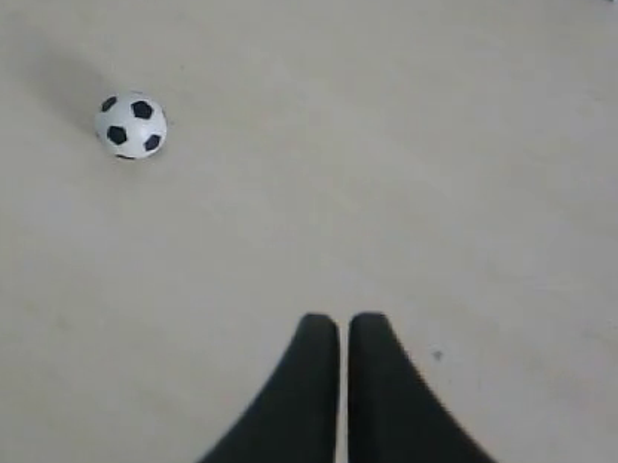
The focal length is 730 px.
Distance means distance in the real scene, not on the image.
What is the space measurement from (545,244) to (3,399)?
274 mm

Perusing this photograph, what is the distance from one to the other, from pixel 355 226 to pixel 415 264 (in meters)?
0.037

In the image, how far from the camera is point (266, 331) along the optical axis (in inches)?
14.39

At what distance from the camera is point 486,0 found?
437 mm

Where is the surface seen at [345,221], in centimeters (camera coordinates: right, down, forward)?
(1.9, -0.5, 38.5)

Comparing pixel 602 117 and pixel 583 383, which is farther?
pixel 602 117

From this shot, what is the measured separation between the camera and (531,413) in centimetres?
35.1

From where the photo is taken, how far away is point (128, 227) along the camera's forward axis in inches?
15.14

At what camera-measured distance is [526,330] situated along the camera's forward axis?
1.197 ft

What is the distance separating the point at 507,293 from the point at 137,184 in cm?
20.0

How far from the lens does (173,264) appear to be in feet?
1.239

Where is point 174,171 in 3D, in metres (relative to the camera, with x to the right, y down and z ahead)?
(-0.072, -0.032, 0.396)

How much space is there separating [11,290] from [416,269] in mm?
200

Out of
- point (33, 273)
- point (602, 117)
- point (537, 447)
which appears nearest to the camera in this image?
point (537, 447)

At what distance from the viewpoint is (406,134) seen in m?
0.404

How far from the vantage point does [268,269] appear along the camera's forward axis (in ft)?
1.235

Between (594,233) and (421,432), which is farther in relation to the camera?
(594,233)

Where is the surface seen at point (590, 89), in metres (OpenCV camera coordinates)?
(0.164, -0.082, 0.415)

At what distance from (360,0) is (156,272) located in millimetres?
203

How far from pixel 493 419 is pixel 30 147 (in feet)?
0.903

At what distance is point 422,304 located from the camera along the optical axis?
370 mm

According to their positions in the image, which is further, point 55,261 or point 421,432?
point 55,261

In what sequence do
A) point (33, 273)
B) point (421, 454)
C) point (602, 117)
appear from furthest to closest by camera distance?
point (602, 117) > point (33, 273) > point (421, 454)
